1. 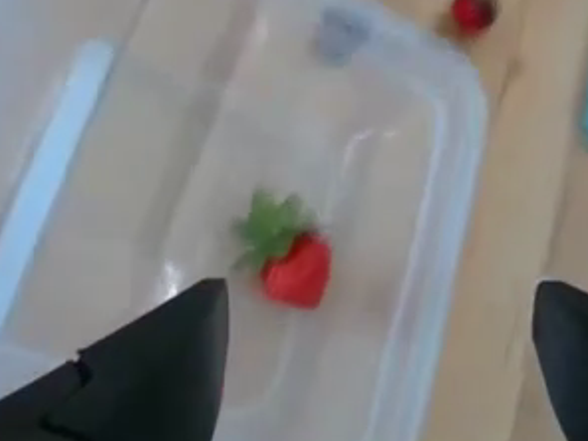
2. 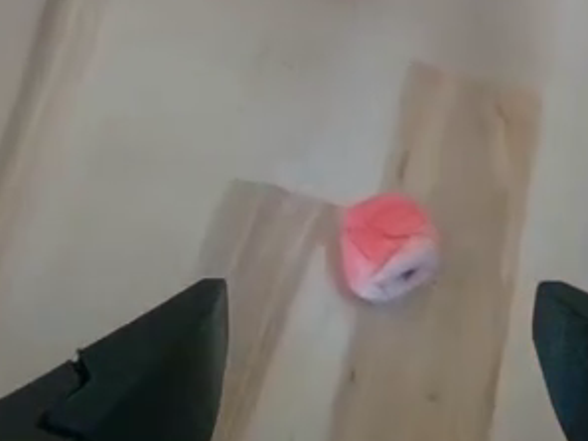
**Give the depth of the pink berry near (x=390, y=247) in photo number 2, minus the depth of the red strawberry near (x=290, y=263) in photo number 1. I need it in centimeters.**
-8.0 cm.

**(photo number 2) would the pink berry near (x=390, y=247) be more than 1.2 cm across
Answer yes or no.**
Yes.

